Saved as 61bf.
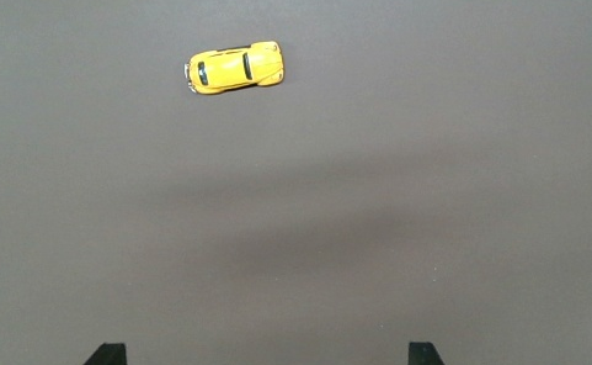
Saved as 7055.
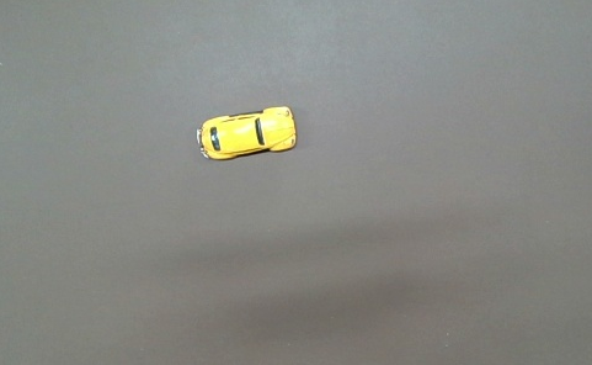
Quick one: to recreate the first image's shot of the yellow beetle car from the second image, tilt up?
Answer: no
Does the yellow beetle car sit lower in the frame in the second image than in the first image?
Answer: yes
